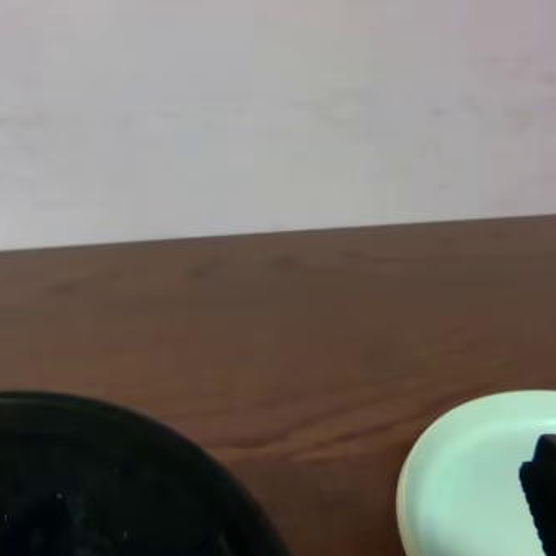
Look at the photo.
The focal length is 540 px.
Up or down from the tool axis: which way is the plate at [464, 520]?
down
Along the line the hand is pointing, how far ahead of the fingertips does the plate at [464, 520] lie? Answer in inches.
5.3
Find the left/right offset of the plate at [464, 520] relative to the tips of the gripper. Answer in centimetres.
right 11.3
